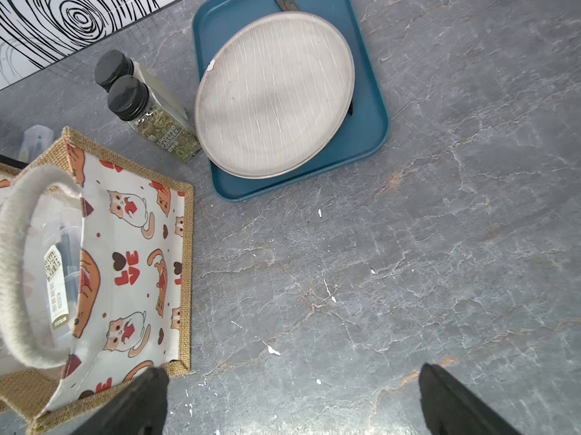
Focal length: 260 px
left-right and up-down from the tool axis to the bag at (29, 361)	13.7 centimeters left; 2.9 centimeters down
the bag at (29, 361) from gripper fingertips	14.3 centimeters
